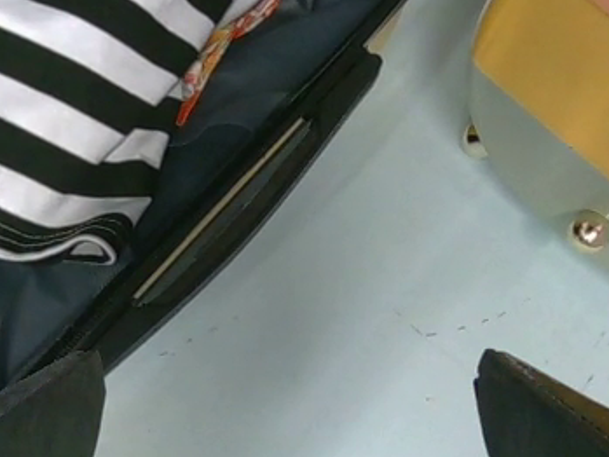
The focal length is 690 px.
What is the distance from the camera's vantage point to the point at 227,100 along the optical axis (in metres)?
0.355

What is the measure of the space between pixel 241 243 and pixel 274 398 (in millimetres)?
119

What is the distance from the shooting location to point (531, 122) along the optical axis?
349 millimetres

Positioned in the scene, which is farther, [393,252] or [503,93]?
[393,252]

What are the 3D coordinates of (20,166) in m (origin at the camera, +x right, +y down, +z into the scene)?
(-0.130, -0.029, 0.315)

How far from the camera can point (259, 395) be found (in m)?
0.392

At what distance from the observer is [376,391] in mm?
398

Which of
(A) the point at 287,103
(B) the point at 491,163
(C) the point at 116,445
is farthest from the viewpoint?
(B) the point at 491,163

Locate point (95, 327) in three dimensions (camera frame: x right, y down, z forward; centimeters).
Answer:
(-8.6, 4.0, 28.0)

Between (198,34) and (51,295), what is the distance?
0.496ft

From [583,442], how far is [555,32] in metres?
0.239

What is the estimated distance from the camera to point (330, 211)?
427 millimetres

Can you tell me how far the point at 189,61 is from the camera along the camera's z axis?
1.172 feet

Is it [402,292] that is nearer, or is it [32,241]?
[32,241]

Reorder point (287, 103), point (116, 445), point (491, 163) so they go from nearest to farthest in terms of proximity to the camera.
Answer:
point (287, 103) < point (116, 445) < point (491, 163)

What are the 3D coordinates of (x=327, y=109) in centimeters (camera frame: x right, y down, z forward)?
(1.1, -5.7, 33.2)

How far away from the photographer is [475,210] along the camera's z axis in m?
0.435

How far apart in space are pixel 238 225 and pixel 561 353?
0.738 ft

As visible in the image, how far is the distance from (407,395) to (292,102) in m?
0.188

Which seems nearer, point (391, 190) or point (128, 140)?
point (128, 140)

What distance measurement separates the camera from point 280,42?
37.7 centimetres

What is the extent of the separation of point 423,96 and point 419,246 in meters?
0.100

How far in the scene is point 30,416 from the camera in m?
0.107
